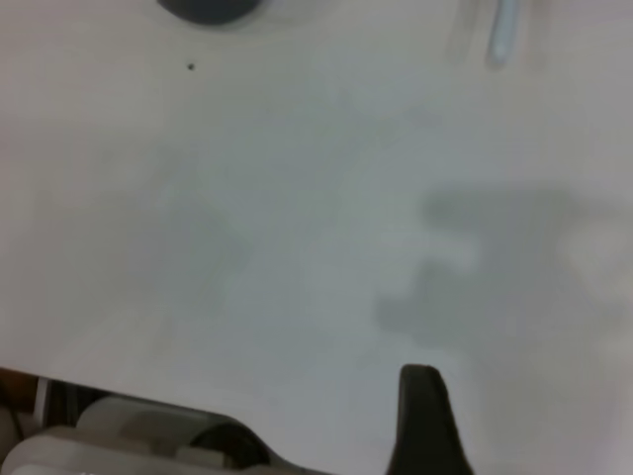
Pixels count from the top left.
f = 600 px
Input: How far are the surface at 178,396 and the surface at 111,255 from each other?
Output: 114 millimetres.
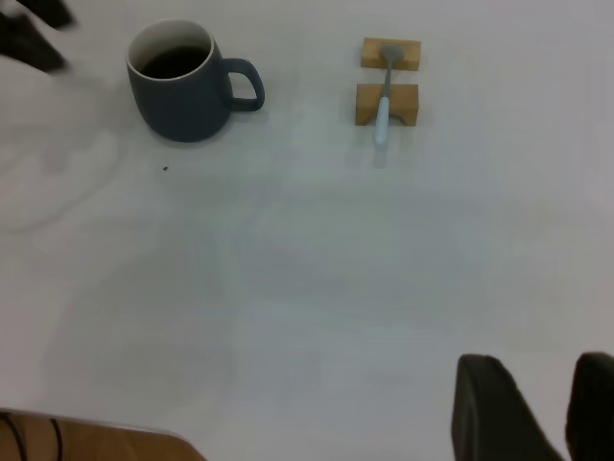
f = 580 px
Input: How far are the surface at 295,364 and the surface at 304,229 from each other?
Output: 126 millimetres.
